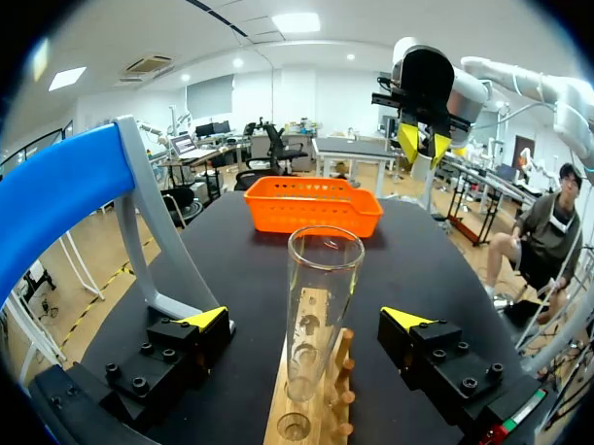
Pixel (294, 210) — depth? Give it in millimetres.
Roughly 417 mm.
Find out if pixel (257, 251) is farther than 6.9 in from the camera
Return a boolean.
True
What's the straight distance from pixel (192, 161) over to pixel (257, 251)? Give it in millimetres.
Around 1584 mm, point to point.
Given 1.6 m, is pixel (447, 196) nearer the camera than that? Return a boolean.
False
